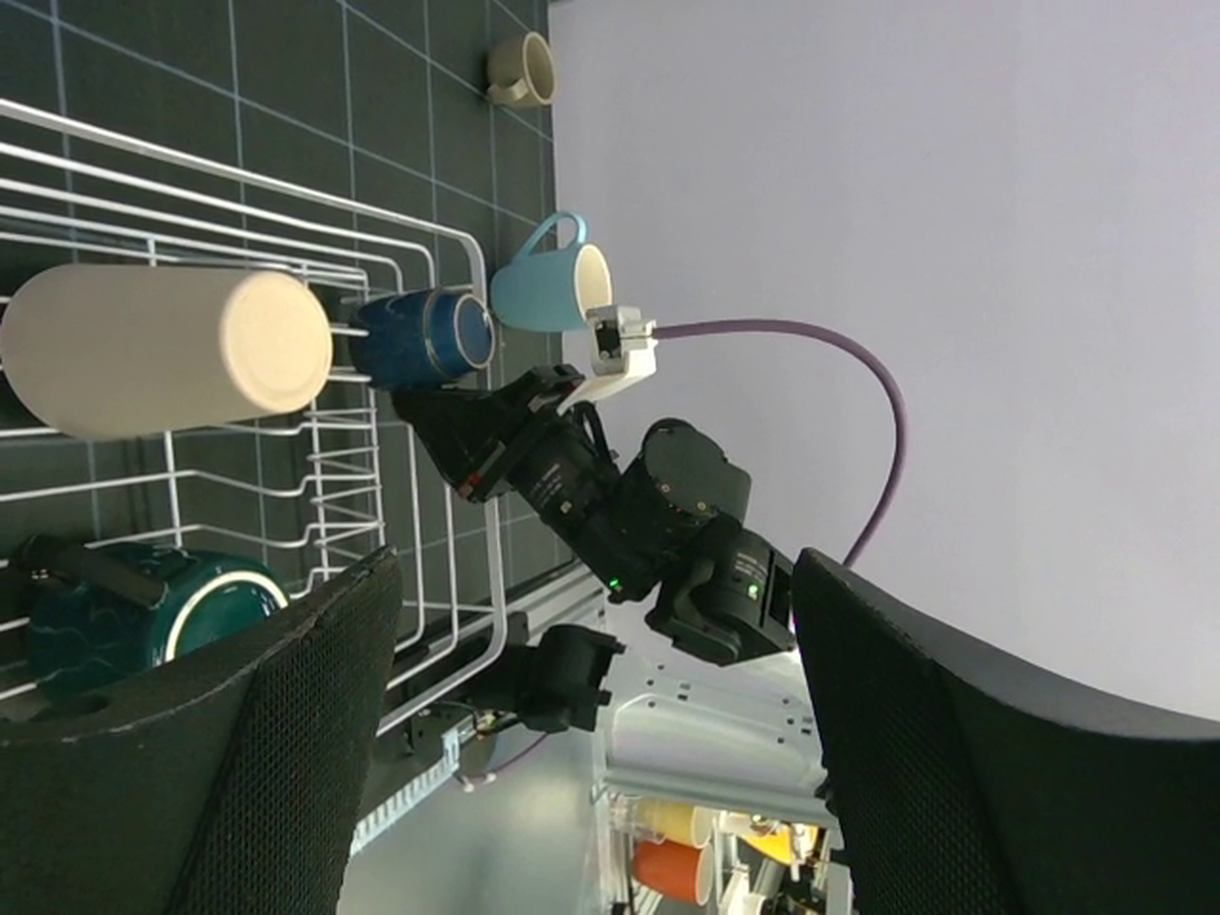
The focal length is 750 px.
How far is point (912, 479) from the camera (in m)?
0.822
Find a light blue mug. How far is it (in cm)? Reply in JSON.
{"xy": [544, 290], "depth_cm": 72.6}
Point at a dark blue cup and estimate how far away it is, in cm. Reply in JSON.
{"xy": [429, 338], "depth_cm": 47.8}
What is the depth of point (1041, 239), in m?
0.752
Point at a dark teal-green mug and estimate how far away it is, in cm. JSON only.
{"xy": [121, 609], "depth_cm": 32.8}
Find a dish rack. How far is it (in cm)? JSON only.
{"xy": [65, 201], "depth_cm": 38.2}
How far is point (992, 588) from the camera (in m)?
0.800
